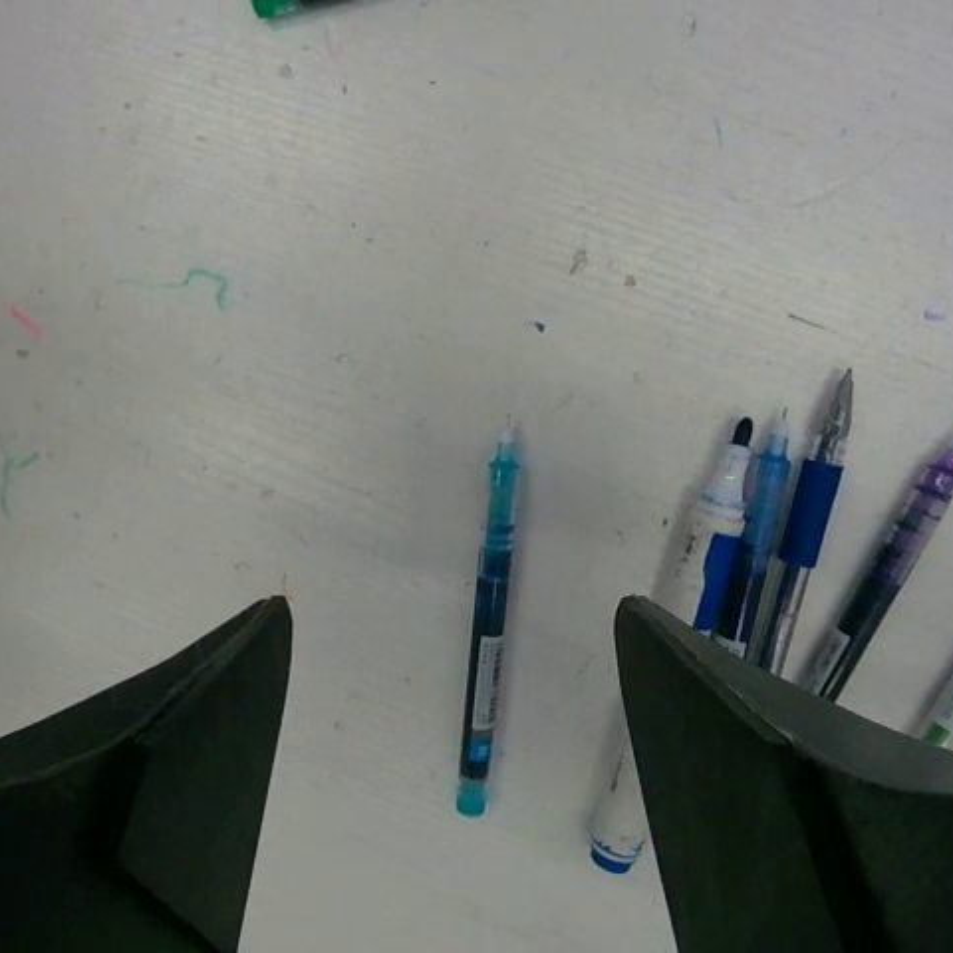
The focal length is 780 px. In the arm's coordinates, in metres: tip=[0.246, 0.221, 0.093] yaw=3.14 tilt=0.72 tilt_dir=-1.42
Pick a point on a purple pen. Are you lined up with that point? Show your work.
Purple pen: pixel (900, 554)
Where the gripper would land if lowered straight down: (490, 508)
Offset right in the picture: about 0.112 m
Offset up in the picture: about -0.010 m
Picture right, in the arm's axes = (cos(yaw), sin(yaw)) = (cos(3.14), sin(3.14)) = (-1.000, 0.002)
Picture up, in the arm's axes = (-sin(yaw), cos(yaw)) = (-0.002, -1.000)
Move = offset right * picture right + offset up * picture up = 0.112 * (-1.000, 0.002) + (-0.010) * (-0.002, -1.000) = (-0.112, 0.010) m
Goal = tip + move = (0.246, 0.221) + (-0.112, 0.010) = (0.134, 0.231) m
Distance to move = sqrt((-0.112)^2 + 0.010^2) = 0.112 m
Lined up (within 0.02 m)? 0.112 >= 0.02, so no
